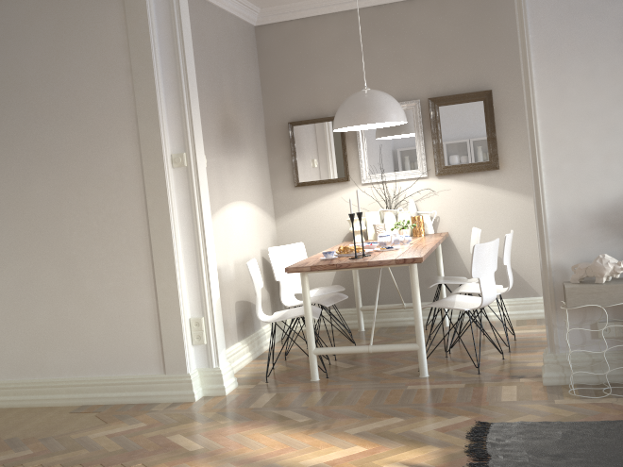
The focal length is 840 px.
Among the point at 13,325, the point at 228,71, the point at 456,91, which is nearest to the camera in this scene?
the point at 13,325

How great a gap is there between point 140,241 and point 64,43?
4.40 feet

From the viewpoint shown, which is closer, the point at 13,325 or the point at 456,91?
the point at 13,325

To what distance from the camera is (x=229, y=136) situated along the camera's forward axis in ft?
20.7

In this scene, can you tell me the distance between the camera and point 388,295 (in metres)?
7.10

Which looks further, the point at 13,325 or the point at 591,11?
the point at 13,325

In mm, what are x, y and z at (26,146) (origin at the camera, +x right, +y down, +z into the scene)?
(-1834, -560, 5280)

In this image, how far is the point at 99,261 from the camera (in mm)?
5223

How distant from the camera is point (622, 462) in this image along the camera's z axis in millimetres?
3437

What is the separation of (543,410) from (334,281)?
10.3 ft

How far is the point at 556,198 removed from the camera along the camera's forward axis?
469 centimetres

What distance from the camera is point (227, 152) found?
6201mm

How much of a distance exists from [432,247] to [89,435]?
2517mm

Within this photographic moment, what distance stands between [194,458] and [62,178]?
217 cm

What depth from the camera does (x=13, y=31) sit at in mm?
5241

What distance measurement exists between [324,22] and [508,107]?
1.67 meters

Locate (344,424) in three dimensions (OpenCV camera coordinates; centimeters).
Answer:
(16, 98, 434)

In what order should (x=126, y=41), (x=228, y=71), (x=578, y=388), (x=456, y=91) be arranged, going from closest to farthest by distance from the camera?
(x=578, y=388) → (x=126, y=41) → (x=228, y=71) → (x=456, y=91)

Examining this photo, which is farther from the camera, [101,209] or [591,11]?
[101,209]

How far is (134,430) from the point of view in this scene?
457 centimetres

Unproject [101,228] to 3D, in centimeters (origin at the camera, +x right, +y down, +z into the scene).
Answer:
(-132, -3, 520)

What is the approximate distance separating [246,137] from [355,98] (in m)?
1.17

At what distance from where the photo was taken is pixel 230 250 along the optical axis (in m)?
6.09
